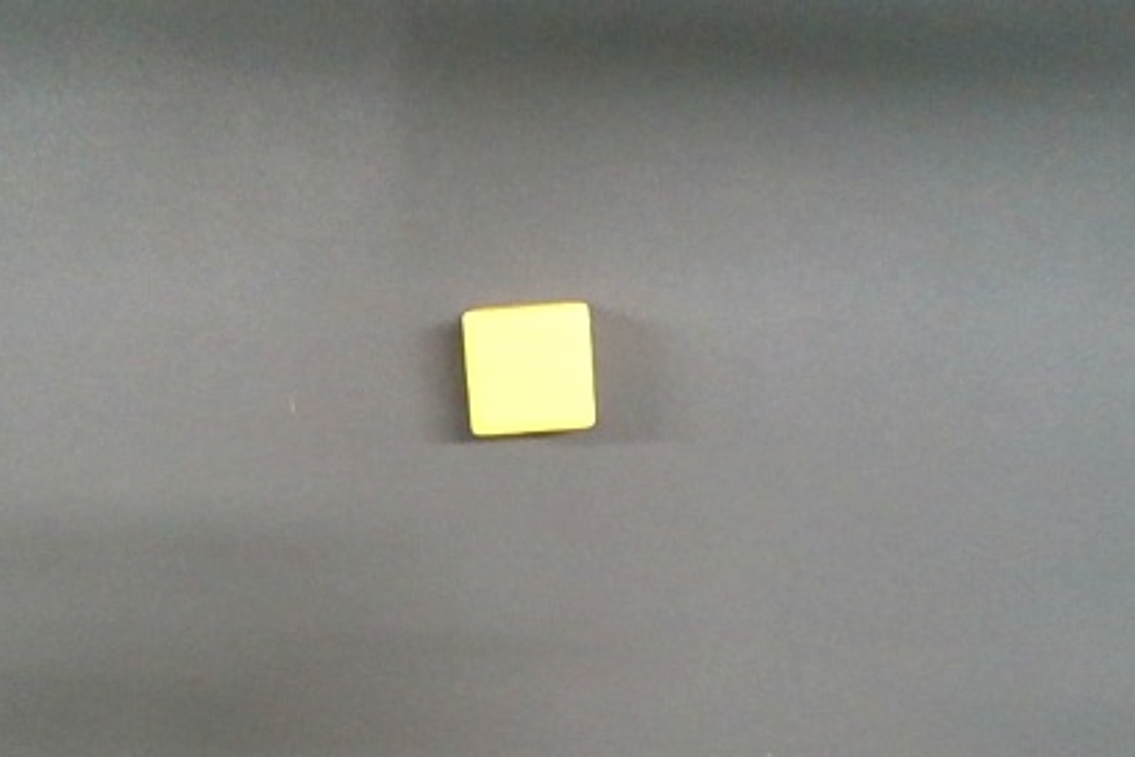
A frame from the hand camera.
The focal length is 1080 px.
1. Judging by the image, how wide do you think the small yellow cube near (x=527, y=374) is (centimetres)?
~5.1 centimetres
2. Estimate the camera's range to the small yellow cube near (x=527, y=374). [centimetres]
~43.2 centimetres
